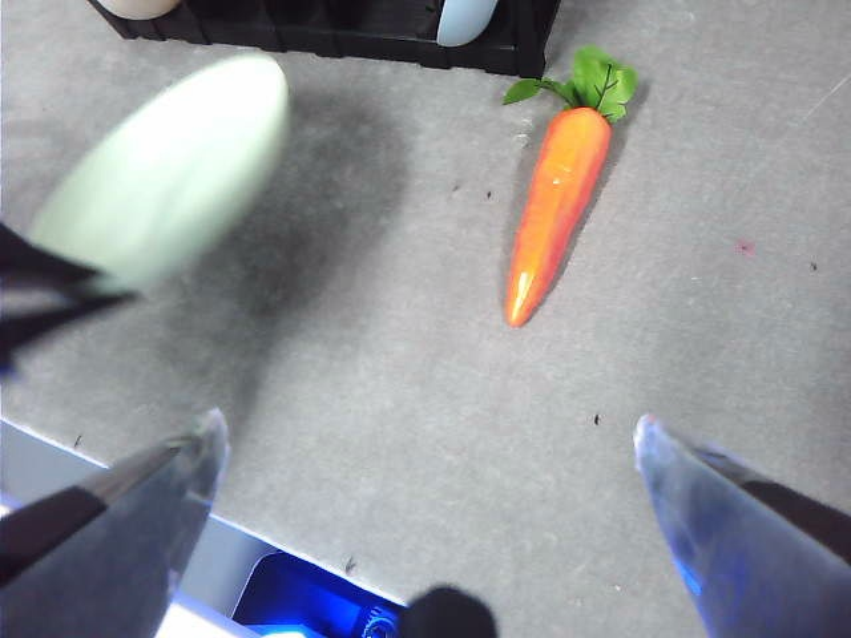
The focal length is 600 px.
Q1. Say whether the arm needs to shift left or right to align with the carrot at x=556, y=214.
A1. Right

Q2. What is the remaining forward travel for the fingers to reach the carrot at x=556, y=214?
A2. 23.7 centimetres

